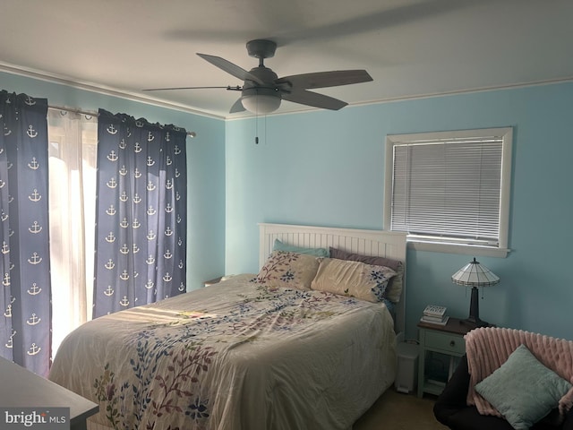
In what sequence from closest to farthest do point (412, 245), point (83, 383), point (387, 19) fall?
point (387, 19), point (83, 383), point (412, 245)

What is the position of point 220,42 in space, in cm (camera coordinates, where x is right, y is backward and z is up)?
(-38, -238, 101)

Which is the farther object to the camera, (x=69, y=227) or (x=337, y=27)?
(x=69, y=227)

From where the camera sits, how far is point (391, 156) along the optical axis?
3.76 meters

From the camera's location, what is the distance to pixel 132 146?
144 inches

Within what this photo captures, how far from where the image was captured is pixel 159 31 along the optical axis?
2.22m

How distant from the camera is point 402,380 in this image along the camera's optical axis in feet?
10.7

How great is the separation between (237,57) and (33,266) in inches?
82.8

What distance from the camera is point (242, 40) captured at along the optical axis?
234 cm

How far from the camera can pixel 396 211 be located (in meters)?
3.79

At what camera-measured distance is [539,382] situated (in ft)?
7.08

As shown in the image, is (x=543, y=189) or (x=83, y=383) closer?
(x=83, y=383)

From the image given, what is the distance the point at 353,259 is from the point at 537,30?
88.4 inches

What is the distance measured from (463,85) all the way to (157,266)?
3.14 metres

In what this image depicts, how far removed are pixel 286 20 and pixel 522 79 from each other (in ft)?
6.64

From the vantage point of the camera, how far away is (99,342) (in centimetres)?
244

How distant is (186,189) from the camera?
423 cm

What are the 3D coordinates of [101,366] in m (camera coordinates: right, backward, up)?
(-1.08, -2.38, -0.88)

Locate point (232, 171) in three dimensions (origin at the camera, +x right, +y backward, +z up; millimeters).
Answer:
(-644, -4840, 516)

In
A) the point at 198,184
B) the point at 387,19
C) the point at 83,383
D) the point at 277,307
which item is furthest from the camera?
the point at 198,184

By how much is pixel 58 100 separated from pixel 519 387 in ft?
12.1

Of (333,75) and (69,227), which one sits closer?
(333,75)

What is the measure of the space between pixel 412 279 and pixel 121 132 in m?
2.89
